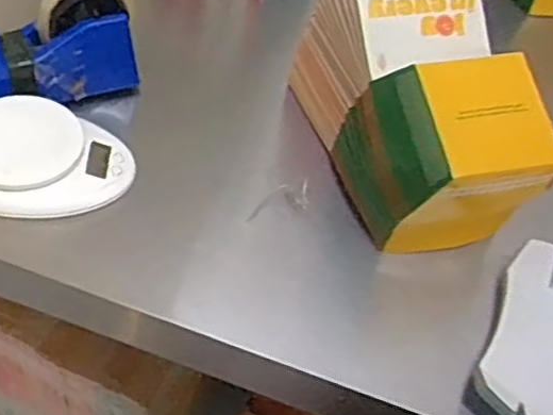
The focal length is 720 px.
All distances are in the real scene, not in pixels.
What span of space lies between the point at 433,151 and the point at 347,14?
0.148 m

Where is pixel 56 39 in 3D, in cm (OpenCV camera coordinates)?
(-19.8, -15.2, 62.4)

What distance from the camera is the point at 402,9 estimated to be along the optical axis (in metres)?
0.593

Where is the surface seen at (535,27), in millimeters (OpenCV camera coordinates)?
(295, -211, 893)

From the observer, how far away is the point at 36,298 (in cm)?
56.4

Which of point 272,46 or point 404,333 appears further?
point 272,46

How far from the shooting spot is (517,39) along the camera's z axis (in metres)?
0.914

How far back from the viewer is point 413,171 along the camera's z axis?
0.548 metres

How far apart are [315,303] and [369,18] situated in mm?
229

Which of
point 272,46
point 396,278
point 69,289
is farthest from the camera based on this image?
point 272,46

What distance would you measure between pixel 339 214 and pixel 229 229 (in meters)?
0.101

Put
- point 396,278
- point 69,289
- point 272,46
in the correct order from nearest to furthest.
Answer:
1. point 69,289
2. point 396,278
3. point 272,46

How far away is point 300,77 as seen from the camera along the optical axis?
70.2cm

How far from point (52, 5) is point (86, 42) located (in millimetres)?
45

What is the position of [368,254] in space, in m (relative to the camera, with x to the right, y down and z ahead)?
(0.073, 0.038, 0.618)

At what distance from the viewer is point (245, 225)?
60.1cm

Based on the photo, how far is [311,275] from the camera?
0.592 metres

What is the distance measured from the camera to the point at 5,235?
1.804 ft

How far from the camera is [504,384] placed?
537 mm

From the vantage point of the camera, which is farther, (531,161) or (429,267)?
(429,267)

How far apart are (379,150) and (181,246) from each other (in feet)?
0.559

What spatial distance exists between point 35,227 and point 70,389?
1.122 ft

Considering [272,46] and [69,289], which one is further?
[272,46]
